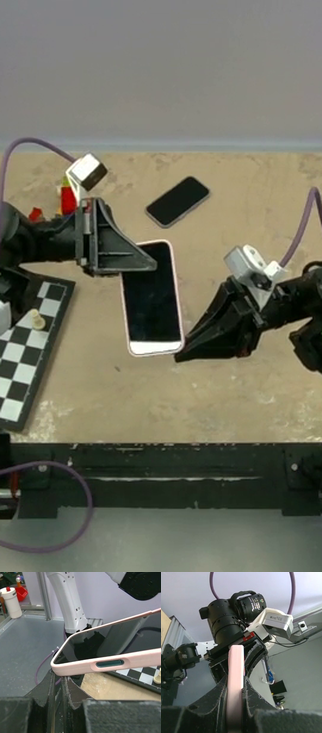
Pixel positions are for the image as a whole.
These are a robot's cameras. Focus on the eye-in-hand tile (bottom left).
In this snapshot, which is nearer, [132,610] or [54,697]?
[54,697]

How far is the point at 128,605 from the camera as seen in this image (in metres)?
0.687

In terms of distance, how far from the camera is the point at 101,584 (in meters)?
0.657

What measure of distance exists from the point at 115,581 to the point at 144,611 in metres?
0.451

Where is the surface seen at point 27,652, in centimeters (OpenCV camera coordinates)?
(-23.7, 0.2, 62.3)

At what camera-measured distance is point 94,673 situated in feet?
1.755

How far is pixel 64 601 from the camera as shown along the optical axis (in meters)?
0.414

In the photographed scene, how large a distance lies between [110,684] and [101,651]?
0.396 metres

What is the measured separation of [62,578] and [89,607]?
393 millimetres

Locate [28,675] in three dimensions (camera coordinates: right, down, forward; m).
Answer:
(-0.197, 0.086, 0.531)

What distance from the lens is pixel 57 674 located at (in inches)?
4.78

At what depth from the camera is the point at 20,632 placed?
2.459ft

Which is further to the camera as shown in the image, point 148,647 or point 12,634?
point 12,634

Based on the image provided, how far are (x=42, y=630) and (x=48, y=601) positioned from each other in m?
0.161

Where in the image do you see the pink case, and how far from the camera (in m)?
(130,661), 0.106 m

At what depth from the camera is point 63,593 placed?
1.306ft

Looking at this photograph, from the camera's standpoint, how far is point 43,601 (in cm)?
75.1
